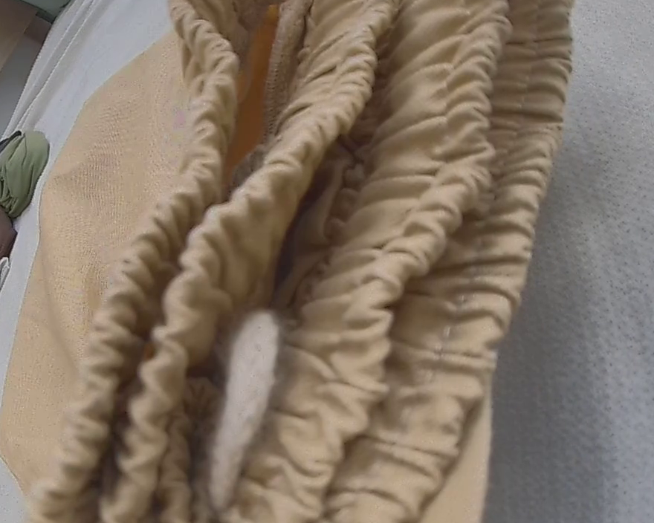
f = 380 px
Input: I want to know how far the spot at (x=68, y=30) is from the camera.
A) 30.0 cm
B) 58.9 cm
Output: B)
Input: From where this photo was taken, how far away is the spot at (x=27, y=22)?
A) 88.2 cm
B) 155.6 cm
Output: A)
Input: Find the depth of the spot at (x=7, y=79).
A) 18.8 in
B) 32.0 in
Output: B)
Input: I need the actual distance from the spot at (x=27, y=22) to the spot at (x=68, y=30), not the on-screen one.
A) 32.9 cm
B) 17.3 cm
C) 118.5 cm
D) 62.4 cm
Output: D)
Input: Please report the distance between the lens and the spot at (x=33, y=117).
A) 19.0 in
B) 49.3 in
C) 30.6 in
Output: A)
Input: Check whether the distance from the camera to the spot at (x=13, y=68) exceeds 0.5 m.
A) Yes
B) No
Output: A)
